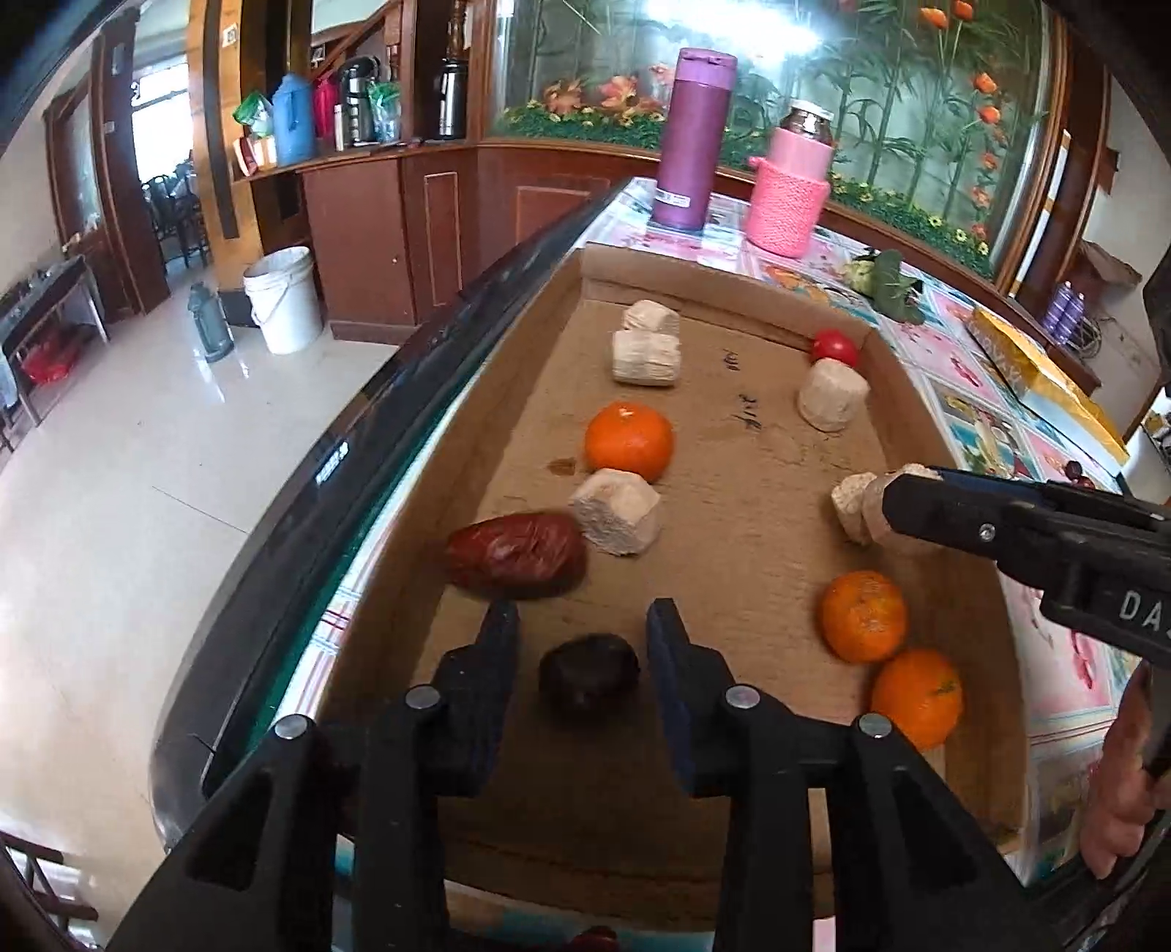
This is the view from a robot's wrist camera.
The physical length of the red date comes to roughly 0.04m.
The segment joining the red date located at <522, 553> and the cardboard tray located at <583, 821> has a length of 0.08m.
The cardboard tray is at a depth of 0.10m.
